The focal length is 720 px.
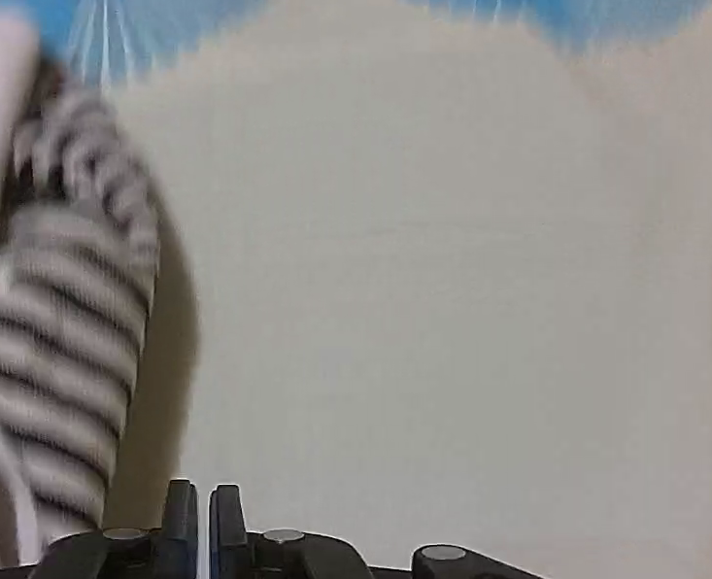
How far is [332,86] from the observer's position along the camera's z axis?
34.9 centimetres

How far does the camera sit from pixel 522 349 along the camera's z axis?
0.27m

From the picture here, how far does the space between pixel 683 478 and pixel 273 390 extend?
15.5 centimetres

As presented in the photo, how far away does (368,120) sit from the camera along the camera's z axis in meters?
0.33

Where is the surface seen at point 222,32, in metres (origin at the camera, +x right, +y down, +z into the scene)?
(-0.068, -0.141, 0.379)

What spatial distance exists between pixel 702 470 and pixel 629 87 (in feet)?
0.65

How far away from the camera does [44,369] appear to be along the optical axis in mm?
197

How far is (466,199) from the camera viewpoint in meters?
0.31

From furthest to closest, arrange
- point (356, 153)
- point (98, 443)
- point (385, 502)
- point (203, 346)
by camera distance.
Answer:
point (356, 153), point (203, 346), point (385, 502), point (98, 443)

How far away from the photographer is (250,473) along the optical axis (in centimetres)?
24.2

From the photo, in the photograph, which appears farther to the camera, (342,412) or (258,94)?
(258,94)

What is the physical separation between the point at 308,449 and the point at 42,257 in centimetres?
11.0

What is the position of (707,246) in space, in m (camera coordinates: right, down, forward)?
(0.156, -0.020, 0.295)

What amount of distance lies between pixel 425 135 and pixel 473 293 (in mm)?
87

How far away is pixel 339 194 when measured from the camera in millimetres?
309

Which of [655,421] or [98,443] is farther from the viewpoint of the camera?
[655,421]

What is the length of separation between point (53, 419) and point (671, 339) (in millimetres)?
226

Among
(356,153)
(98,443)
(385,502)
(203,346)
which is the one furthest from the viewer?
(356,153)

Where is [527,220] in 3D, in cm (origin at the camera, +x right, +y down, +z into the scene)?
(7.3, -2.9, 30.1)

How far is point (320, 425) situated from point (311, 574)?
16.5cm

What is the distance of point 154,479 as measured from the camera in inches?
9.51

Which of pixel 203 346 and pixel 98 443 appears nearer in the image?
pixel 98 443

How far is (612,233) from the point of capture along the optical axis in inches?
11.73
